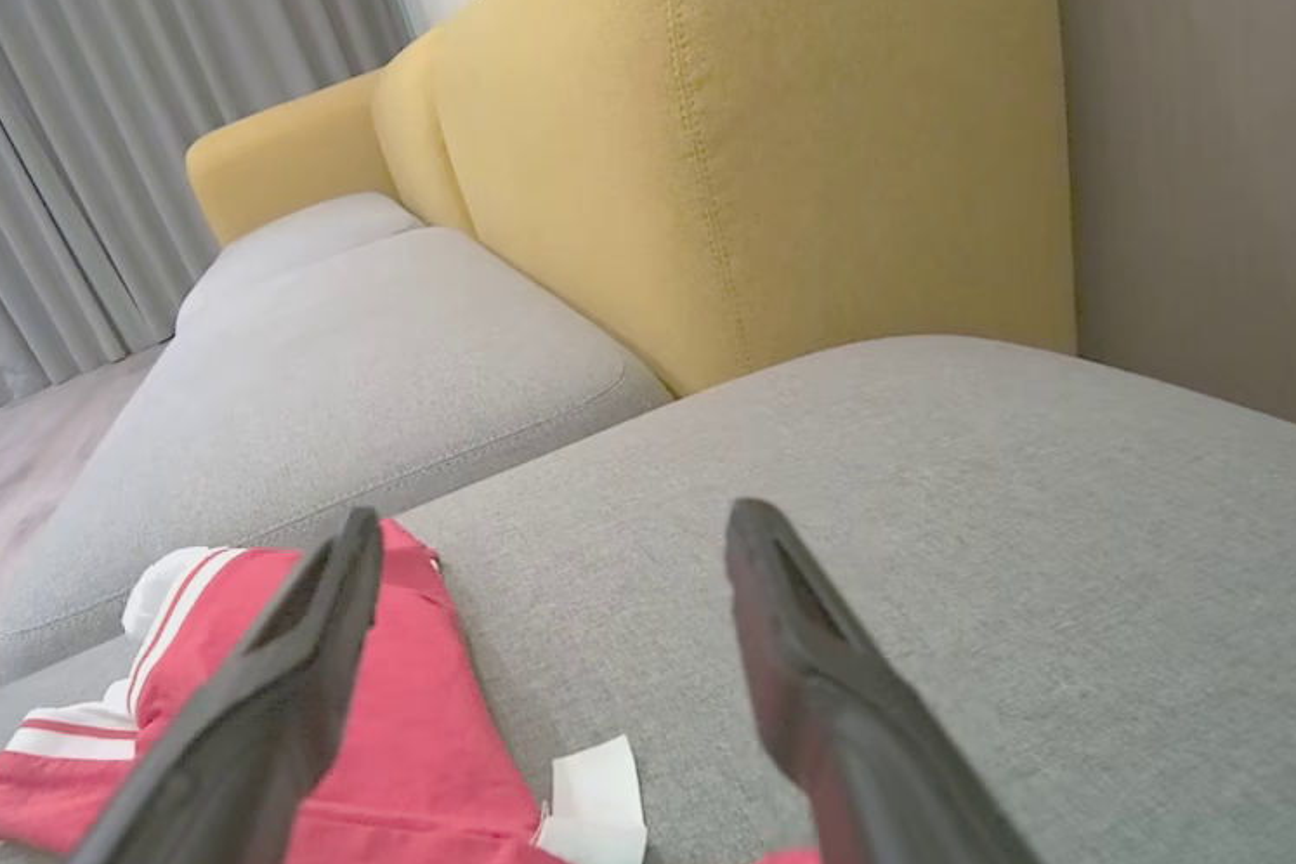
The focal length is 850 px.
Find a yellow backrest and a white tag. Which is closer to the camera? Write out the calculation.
Yellow backrest: at (745, 78), depth ≈ 53.9 cm
White tag: at (590, 833), depth ≈ 22.8 cm
Compare the depths: 22.8 < 53.9
Closer: white tag
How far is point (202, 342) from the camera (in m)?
1.158
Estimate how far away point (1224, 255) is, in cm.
56.1
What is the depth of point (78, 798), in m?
0.292
